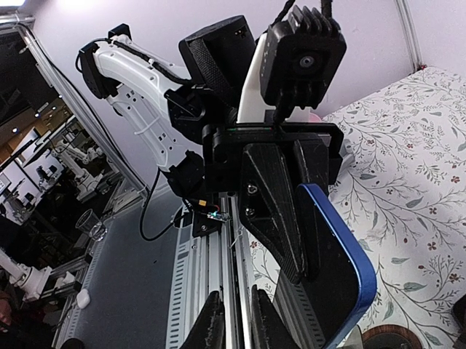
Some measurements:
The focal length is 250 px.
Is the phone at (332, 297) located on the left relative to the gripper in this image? Nope
